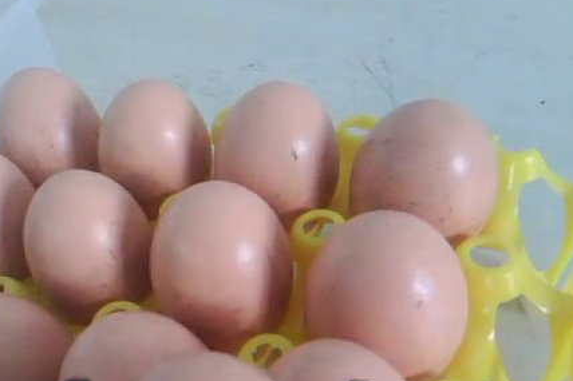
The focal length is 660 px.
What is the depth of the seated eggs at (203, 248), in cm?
18.2
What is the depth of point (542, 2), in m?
0.342
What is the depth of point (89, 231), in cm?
19.4
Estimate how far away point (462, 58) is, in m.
0.323
